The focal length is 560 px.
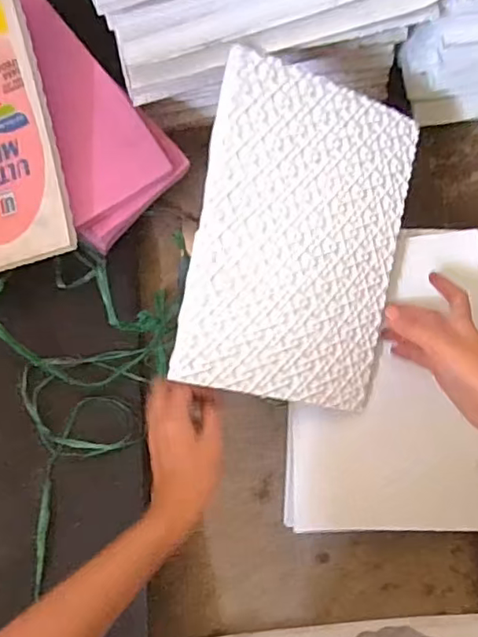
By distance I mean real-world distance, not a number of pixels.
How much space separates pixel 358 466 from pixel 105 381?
25.8 centimetres

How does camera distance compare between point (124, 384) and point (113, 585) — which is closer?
point (113, 585)

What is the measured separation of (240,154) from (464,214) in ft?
0.96

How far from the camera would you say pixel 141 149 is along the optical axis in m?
0.56

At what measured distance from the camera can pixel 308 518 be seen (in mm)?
494

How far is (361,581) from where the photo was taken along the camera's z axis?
1.771 ft

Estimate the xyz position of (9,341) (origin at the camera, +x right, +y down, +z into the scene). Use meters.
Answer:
(-0.225, 0.024, 0.562)

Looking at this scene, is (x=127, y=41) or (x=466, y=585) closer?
(x=127, y=41)

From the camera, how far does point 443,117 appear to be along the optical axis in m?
0.61

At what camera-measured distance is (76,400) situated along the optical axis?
1.816ft

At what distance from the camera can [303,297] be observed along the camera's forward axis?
47.9cm

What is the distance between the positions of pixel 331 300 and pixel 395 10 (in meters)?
0.25

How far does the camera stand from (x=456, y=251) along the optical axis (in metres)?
0.52

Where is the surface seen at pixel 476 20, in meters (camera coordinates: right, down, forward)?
(0.209, -0.259, 0.496)

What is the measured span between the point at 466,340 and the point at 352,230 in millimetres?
141

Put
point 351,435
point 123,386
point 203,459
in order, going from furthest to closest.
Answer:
1. point 123,386
2. point 351,435
3. point 203,459

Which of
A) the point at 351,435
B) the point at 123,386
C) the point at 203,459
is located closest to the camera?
the point at 203,459

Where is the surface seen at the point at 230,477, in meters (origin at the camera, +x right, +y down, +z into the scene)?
(-0.008, 0.163, 0.567)

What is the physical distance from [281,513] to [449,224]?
35.9 centimetres

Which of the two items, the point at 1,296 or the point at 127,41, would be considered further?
the point at 1,296

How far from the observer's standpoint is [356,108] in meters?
0.49

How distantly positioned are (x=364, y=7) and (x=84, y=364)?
0.41 meters

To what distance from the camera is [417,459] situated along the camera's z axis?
0.50m
